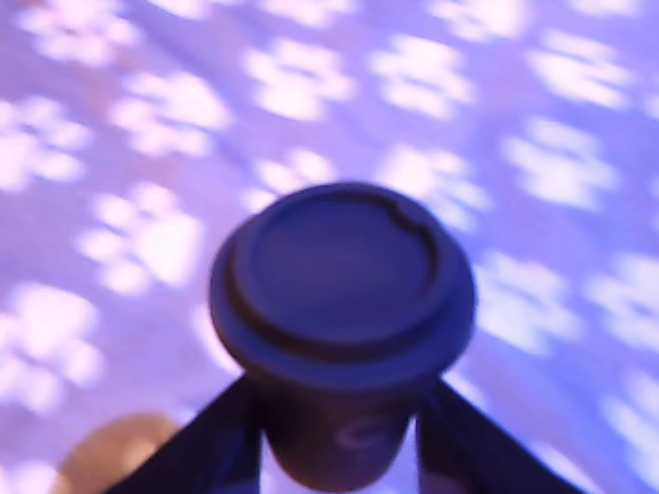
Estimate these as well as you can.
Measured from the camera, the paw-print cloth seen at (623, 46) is 11.4 inches away.
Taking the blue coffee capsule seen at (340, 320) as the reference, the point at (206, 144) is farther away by 5.7 inches.
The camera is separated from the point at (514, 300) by 9.4 inches.
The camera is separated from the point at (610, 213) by 10.1 inches.
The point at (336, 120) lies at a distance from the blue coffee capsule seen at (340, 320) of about 6.4 inches.
